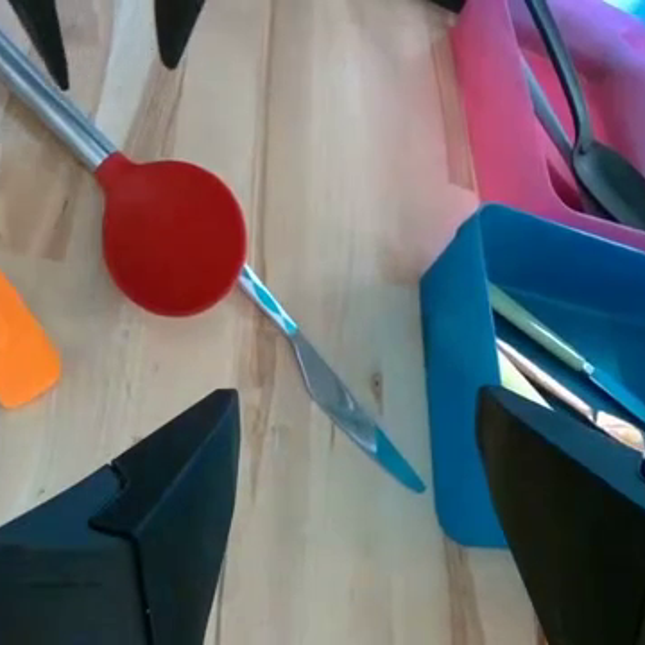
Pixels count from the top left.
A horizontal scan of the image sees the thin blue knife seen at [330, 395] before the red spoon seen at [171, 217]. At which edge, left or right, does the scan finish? Left
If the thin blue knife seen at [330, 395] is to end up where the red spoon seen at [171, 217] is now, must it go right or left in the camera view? Left
